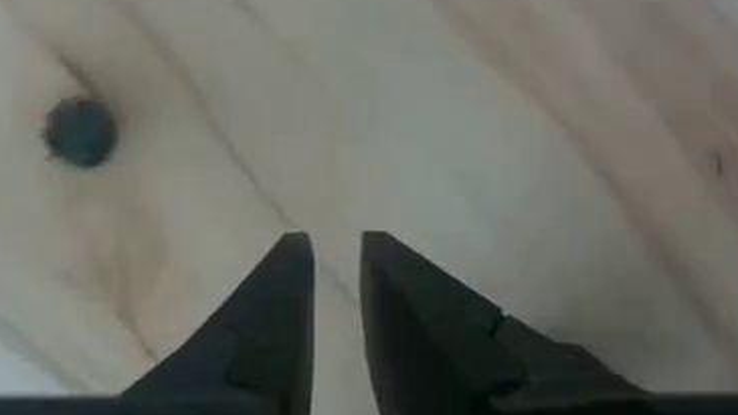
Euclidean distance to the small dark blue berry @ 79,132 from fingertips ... 62mm
